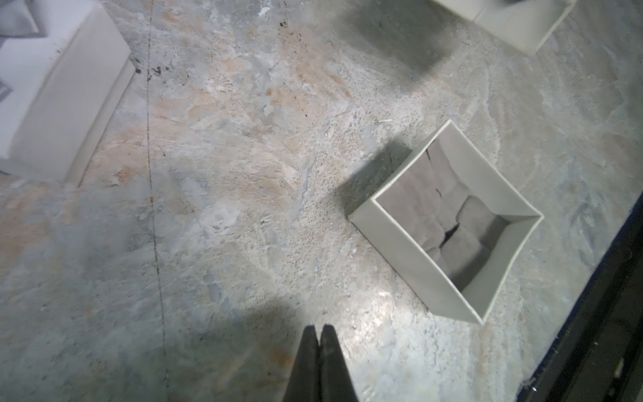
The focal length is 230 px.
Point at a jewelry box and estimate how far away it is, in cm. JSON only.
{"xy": [411, 257], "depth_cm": 11.3}
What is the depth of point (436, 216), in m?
0.138
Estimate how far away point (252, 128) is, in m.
0.137
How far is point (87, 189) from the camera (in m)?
0.110
